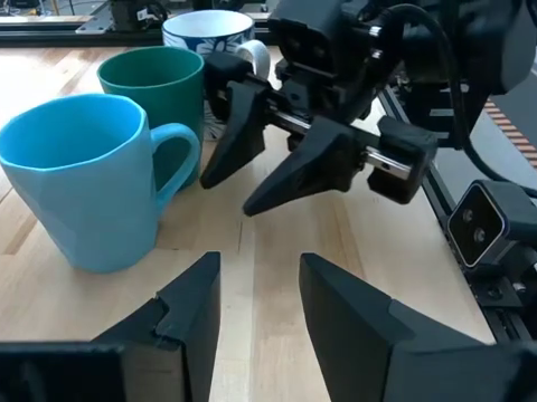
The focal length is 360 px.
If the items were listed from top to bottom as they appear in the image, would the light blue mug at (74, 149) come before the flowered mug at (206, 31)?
No.
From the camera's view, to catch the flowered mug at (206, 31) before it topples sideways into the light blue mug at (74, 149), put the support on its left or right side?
Left.
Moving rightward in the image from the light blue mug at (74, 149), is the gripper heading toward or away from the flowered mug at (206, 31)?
Toward.
